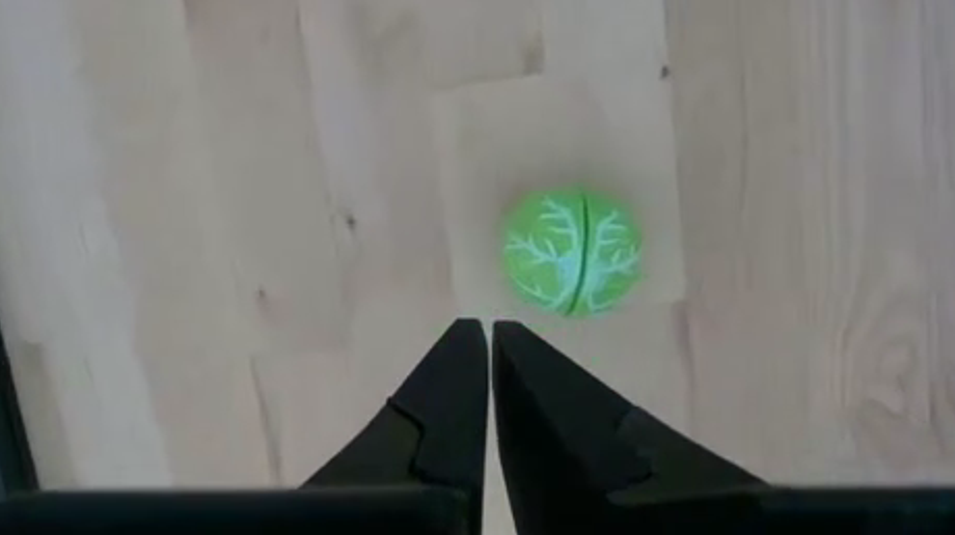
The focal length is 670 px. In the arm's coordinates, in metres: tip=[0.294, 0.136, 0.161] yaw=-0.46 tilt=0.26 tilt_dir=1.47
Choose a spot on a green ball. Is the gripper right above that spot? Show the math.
Green ball: pixel (571, 231)
Going straight down, the gripper lands at: (496, 250)
Gap right in the picture ≈ 0.027 m
Gap up in the picture ≈ 0.009 m
Picture right, in the arm's axes = (cos(yaw), sin(yaw)) = (cos(-0.46), sin(-0.46)) = (0.896, -0.444)
Picture up, in the arm's axes = (-sin(yaw), cos(yaw)) = (0.444, 0.896)
Move = gap right · picture right + gap up · picture up = 0.027 · (0.896, -0.444) + 0.009 · (0.444, 0.896) = (0.028, -0.004) m
Goal = tip + move = (0.294, 0.136) + (0.028, -0.004) = (0.322, 0.132) m
Distance to move = √(0.028² + (-0.004)²) = 0.028 m
Lined up (within 0.02 m)? 0.028 ≥ 0.02, so no
